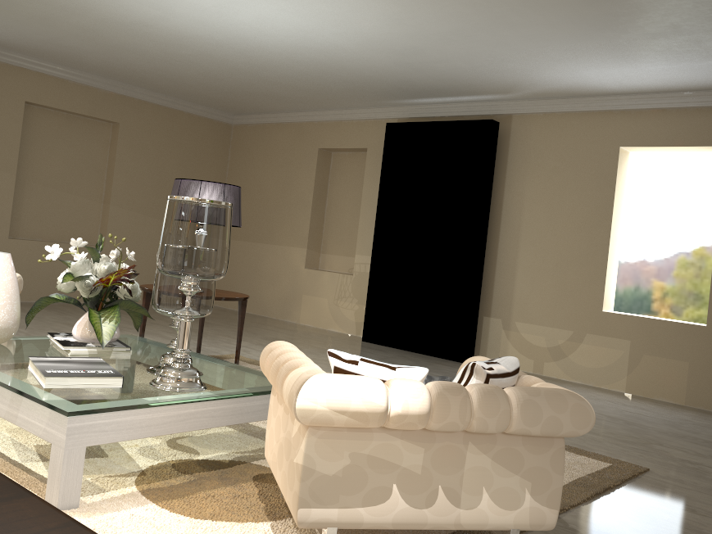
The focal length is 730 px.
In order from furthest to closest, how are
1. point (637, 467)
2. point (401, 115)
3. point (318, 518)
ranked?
point (401, 115) → point (637, 467) → point (318, 518)

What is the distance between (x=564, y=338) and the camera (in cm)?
605

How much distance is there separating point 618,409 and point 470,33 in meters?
2.70

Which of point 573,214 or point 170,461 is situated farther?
point 573,214

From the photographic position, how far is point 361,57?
5.57 meters

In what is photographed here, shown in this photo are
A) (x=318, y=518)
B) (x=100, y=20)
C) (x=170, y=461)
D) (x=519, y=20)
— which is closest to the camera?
(x=318, y=518)

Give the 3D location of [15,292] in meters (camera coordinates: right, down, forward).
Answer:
(-1.43, 0.11, 3.04)

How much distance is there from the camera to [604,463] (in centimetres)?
342

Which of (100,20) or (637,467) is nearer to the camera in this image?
(637,467)

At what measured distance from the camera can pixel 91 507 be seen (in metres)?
2.23

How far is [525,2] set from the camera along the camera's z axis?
402cm

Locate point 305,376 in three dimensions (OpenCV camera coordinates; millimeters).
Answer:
(-128, 275, 1845)

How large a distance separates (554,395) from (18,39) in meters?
5.97

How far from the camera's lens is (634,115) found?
18.9 feet

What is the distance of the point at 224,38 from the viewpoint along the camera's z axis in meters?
5.48

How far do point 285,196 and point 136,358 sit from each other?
14.7 feet

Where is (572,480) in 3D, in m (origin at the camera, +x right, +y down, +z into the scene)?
(0.91, 0.89, 3.09)

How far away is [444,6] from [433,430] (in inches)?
120

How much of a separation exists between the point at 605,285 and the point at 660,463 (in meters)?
2.44

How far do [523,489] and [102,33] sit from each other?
510 centimetres

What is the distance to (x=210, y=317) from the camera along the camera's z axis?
7.64 metres

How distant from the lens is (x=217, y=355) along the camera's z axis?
519 cm

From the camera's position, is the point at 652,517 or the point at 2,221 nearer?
the point at 652,517
